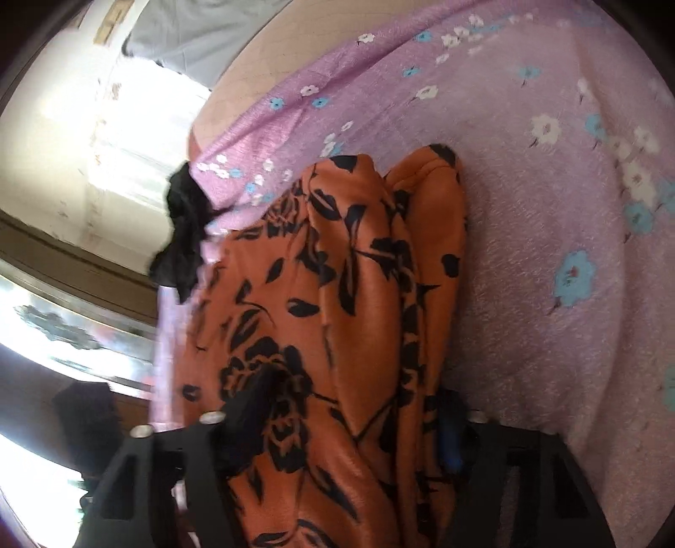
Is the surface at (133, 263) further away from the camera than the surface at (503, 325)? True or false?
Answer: true
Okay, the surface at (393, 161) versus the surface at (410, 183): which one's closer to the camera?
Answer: the surface at (410, 183)
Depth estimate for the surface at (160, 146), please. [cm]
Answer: 57.8 centimetres.
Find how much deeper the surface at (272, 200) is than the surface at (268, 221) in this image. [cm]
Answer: Close to 14.3 centimetres.
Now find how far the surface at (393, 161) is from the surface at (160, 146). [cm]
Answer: Close to 83.7 centimetres.
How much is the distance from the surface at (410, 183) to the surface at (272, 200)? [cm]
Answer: Somewhere around 23.6 centimetres.
